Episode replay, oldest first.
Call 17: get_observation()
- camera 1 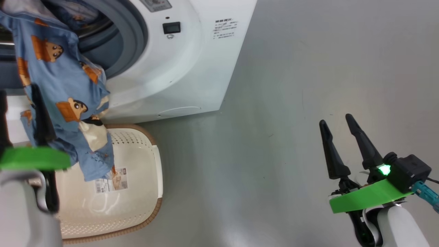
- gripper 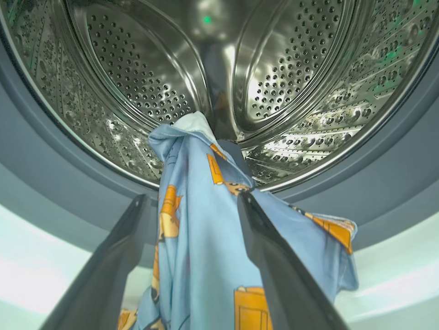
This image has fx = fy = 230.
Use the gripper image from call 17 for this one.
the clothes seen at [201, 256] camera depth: 139 mm
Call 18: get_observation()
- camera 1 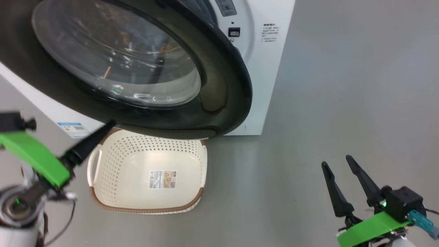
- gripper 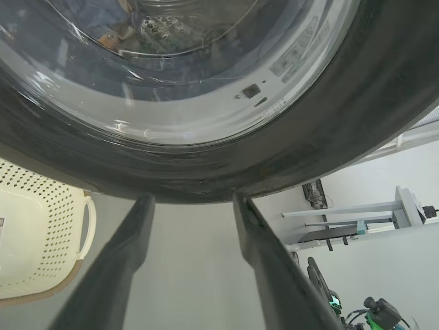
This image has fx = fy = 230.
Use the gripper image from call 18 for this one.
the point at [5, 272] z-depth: 354 mm
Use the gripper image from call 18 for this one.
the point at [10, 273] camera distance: 357 mm
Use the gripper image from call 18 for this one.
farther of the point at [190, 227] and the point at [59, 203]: the point at [190, 227]
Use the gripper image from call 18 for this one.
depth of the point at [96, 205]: 544 mm
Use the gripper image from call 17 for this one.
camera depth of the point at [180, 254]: 149 mm
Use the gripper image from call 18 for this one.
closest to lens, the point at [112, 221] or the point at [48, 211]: the point at [48, 211]
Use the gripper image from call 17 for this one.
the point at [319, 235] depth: 143 mm
